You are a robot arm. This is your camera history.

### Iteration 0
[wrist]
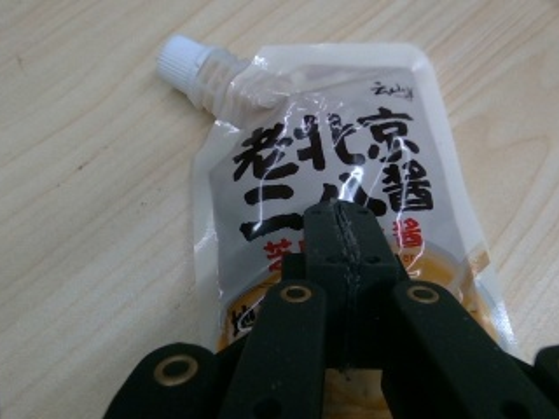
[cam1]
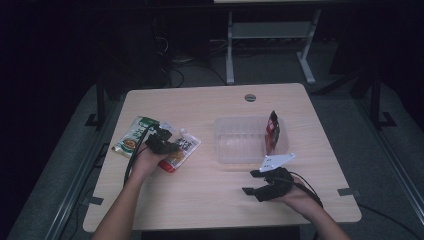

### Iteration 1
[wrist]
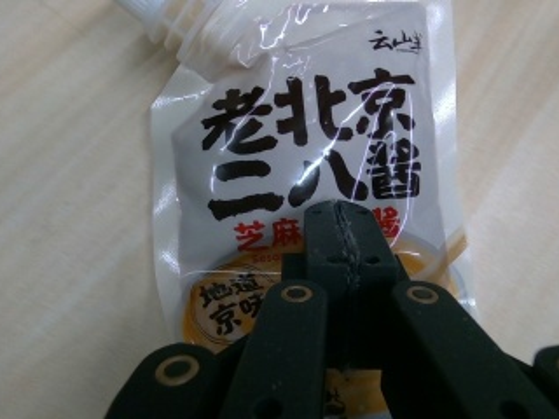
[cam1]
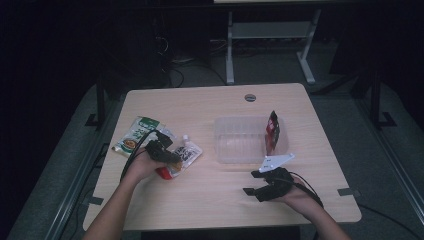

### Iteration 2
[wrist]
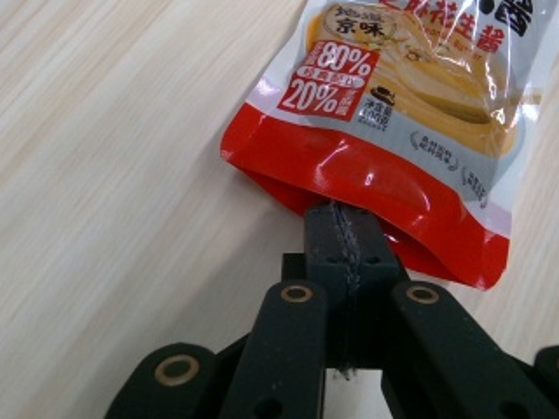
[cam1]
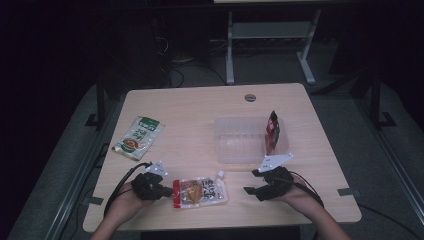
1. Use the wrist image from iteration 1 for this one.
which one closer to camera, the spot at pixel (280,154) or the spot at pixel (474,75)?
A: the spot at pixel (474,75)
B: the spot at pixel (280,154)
B: the spot at pixel (280,154)
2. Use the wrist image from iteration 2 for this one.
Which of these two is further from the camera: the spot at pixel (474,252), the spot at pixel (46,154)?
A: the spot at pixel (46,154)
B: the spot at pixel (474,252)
A: the spot at pixel (46,154)
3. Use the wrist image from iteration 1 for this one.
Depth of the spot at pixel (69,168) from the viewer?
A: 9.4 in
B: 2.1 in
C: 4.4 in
C: 4.4 in
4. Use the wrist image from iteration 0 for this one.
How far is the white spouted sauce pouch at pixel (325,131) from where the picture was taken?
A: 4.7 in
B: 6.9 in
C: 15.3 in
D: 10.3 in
A: 4.7 in
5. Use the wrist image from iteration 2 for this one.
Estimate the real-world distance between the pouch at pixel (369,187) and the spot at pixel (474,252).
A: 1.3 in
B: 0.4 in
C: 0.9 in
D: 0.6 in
A: 1.3 in
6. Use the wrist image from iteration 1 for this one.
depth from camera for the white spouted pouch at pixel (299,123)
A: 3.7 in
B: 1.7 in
A: 3.7 in
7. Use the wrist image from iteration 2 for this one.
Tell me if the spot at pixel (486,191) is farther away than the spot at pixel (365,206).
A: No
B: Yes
B: Yes
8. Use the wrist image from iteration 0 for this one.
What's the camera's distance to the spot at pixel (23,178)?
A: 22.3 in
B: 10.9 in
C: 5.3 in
C: 5.3 in
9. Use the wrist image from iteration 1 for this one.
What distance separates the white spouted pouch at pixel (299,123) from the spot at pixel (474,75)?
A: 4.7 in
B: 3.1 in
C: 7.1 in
B: 3.1 in
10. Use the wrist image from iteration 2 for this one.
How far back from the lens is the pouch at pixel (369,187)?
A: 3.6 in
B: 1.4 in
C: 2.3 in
A: 3.6 in
